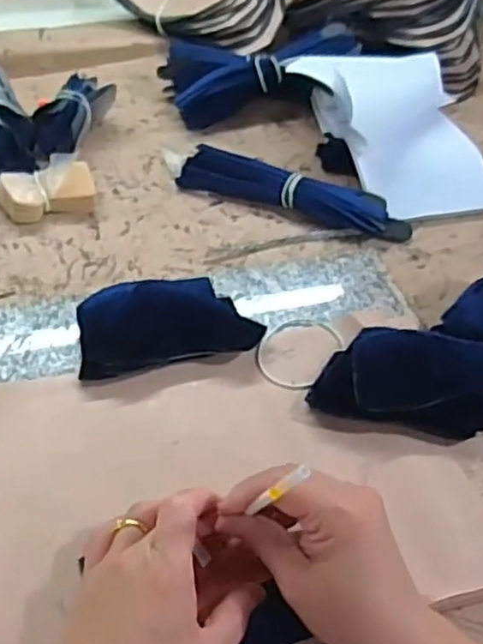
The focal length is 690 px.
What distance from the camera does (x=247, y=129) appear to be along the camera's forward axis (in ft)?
2.454

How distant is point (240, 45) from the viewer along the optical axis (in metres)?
0.819

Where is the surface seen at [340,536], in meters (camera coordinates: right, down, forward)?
(0.049, 0.106, 0.340)

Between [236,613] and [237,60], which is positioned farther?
[237,60]

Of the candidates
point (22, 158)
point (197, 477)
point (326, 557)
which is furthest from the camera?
point (22, 158)

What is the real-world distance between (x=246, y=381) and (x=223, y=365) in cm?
2.1

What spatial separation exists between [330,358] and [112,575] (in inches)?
9.27

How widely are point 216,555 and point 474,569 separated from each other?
0.154 m

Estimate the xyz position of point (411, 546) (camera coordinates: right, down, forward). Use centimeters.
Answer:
(10.5, 13.9, 42.9)

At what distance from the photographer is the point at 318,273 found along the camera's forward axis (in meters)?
0.587

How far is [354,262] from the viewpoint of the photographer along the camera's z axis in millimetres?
600

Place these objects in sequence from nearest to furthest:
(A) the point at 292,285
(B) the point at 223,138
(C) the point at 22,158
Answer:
(A) the point at 292,285
(C) the point at 22,158
(B) the point at 223,138

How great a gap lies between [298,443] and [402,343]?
0.109 meters

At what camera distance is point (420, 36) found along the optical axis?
31.84 inches

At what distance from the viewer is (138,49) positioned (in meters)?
0.847

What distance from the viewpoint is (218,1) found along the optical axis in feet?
2.701

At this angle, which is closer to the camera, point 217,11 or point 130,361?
point 130,361

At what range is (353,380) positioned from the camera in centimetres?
48.2

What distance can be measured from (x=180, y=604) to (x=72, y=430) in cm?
16.0

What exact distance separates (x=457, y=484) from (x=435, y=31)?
0.568m

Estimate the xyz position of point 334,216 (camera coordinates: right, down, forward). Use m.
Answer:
(0.087, -0.099, 0.651)

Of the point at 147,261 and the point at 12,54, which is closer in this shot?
the point at 147,261

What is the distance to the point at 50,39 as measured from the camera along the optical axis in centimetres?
81.8
